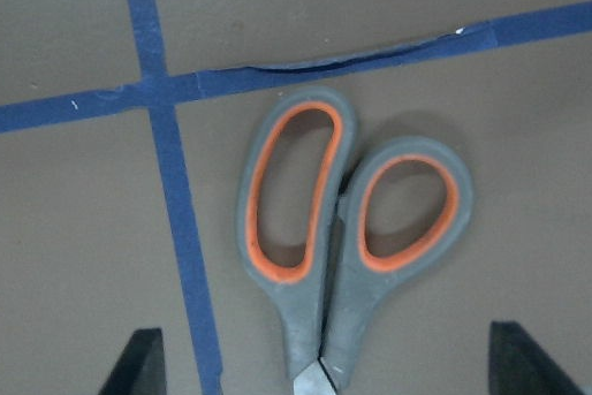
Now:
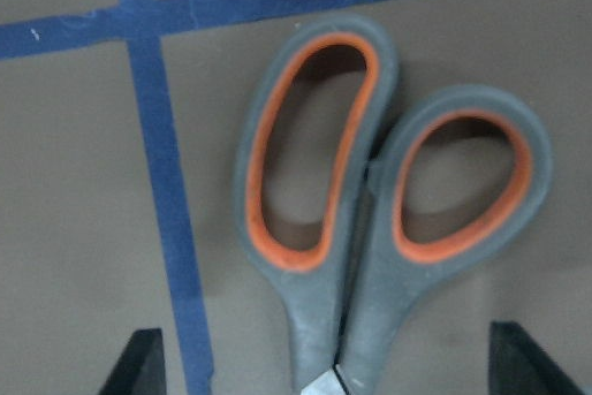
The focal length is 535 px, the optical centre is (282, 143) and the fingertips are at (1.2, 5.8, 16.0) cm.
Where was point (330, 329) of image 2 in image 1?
[315, 327]
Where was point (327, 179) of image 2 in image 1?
[308, 210]
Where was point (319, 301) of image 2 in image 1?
[305, 305]
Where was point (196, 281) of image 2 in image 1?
[206, 296]
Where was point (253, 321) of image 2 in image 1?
[254, 326]
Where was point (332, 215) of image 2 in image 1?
[312, 238]
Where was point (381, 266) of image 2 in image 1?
[352, 276]
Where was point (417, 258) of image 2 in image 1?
[378, 268]
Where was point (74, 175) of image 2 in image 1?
[106, 215]
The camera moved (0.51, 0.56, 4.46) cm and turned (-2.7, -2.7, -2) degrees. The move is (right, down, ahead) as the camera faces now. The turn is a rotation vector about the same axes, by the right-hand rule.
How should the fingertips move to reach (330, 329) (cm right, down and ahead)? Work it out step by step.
Same point in image 1: (315, 327)
Lens distortion: small
Corrected for the turn = (315, 327) rotated by (2.7, 2.7, 2) degrees = (334, 301)
Parallax in y = 301 - 329 = -28 px
Pixels from centre = 301 - 143 = 158 px
Depth = (focal length × move down - pixels from centre × move ahead) / parallax = (535 × 0.56 - 158 × 4.46) / (-28) = (299.6 - 704.68) / (-28) = -405.08 / (-28) = 14.5 cm
Right of the camera = (x - centre x) × depth / focal length = (330 - 282) × 14.5 / 535 = 1.3 cm
Down from the camera = (y - centre y) × depth / focal length = (329 - 143) × 14.5 / 535 = 5.0 cm
Offset = (right, down, depth) - fingertips = (1.3, 5.0, 14.5) - (1.2, 5.8, 16.0) = (0.1, -0.8, -1.5) cm
Between the fingers? yes
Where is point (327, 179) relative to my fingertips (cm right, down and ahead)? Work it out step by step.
Same point in image 1: (308, 210)
Lens distortion: small
Corrected for the turn = (308, 210) rotated by (2.7, 2.7, 2) degrees = (331, 186)
Parallax in y = 186 - 179 = 7 px, too small to triangulate
Depth ≈ 15.0 cm
Right of the camera = (x - centre x) × depth / focal length = (327 - 282) × 15.0 / 535 = 1.3 cm
Down from the camera = (y - centre y) × depth / focal length = (179 - 143) × 15.0 / 535 = 1.0 cm
Offset = (right, down, depth) - fingertips = (1.3, 1.0, 15.0) - (1.2, 5.8, 16.0) = (0.1, -4.8, -1.0) cm
Between the fingers? no
